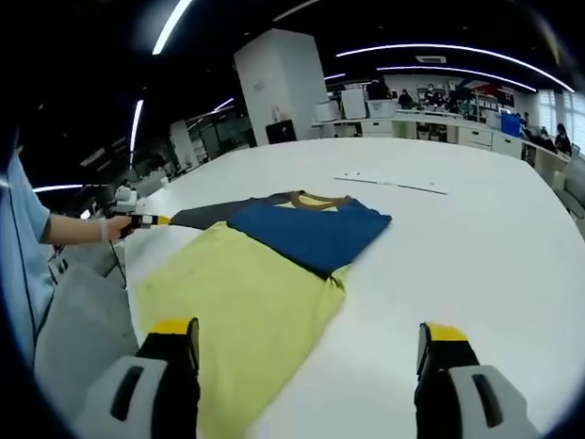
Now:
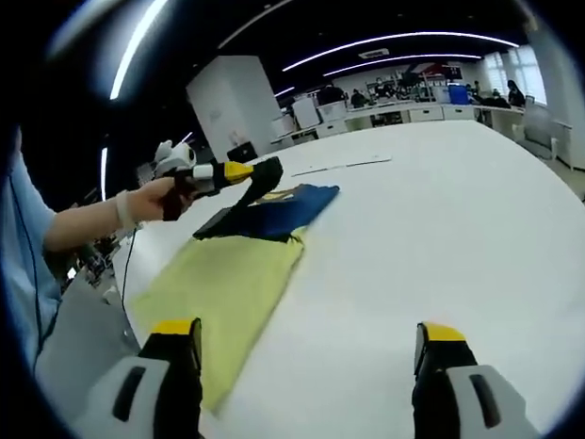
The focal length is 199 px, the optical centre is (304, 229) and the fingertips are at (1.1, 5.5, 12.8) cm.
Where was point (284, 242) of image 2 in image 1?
[323, 280]
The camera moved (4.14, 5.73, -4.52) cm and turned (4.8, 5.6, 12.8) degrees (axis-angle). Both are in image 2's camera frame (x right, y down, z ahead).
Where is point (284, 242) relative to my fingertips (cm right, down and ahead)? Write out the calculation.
In image 1: (323, 280)
Lens distortion: small
With the camera's turn undone = (323, 280) rotated by (-4.8, -5.6, -12.8) degrees = (317, 294)
Parallax in y = 294 - 242 = 52 px
Pixels from centre = 294 - 229 = 65 px
Depth = (focal length * move down - pixels from centre * move ahead) / parallax = (199 * 5.73 - 65 * (-4.52)) / 52 = (1140.27 - (-293.8)) / 52 = 1434.07 / 52 = 27.6 cm
Right of the camera = (x - centre x) * depth / focal length = (284 - 304) * 27.6 / 199 = -2.8 cm
Down from the camera = (y - centre y) * depth / focal length = (242 - 229) * 27.6 / 199 = 1.8 cm
From the fingertips = (right, down, depth) - fingertips = (-2.8, 1.8, 27.6) - (1.1, 5.5, 12.8) = (-3.9, -3.7, 14.8) cm
Is that point where the fingertips would close? no
